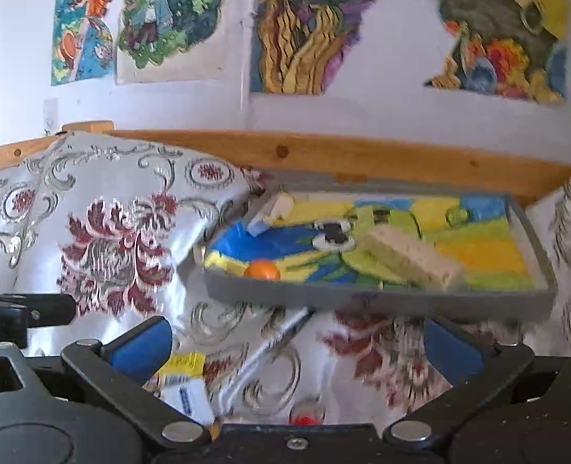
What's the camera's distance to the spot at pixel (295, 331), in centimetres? 36.2 cm
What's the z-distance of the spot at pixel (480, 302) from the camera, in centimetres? 30.4 cm
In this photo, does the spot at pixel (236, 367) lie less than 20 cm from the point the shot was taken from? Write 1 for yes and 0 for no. 0
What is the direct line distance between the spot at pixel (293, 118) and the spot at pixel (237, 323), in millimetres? 377 mm
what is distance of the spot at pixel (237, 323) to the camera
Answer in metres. 0.388 m
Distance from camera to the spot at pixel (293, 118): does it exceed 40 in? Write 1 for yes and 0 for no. 0
